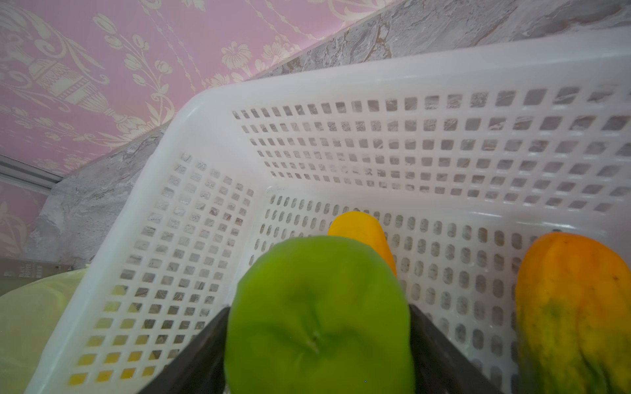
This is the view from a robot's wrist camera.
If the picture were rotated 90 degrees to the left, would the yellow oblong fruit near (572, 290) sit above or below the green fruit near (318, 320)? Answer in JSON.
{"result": "above"}
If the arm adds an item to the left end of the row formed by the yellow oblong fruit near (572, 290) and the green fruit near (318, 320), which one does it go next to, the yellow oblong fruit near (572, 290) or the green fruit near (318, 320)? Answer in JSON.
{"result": "the green fruit"}
